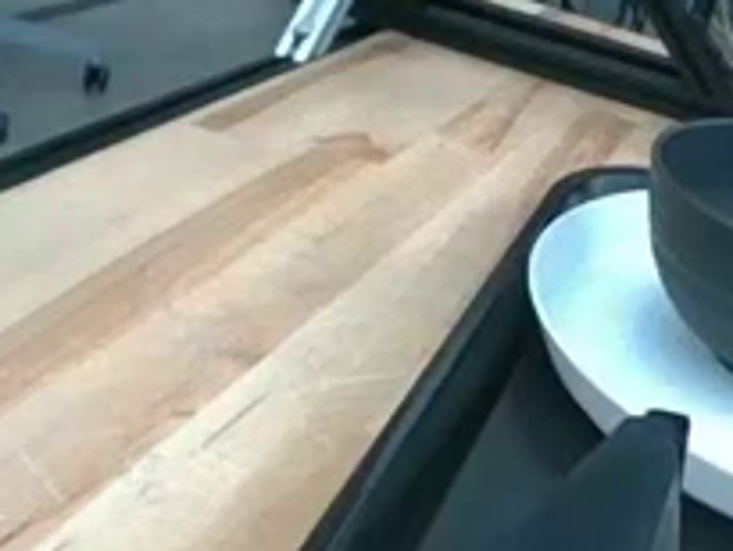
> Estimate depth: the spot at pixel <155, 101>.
~618 millimeters.
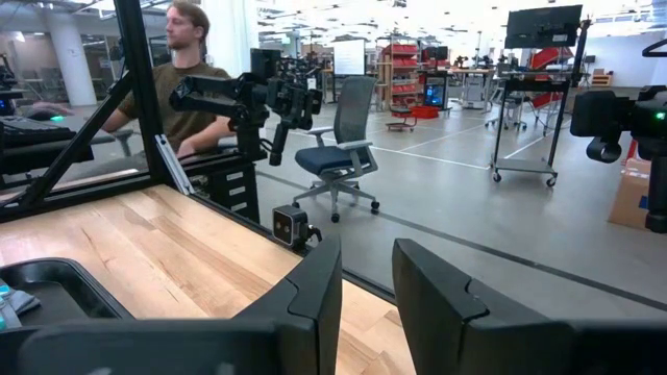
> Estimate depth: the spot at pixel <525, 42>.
~2634 millimeters.
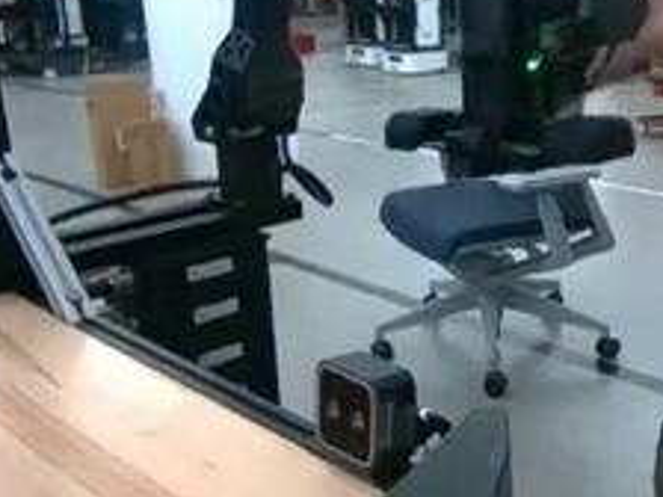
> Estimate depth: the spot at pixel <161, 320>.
~857 millimeters.
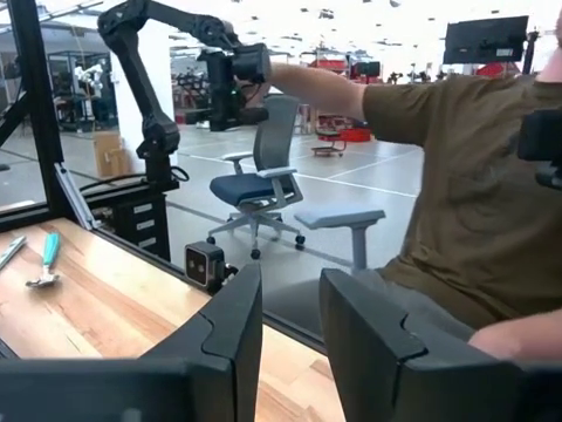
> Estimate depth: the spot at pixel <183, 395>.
~35 millimeters.
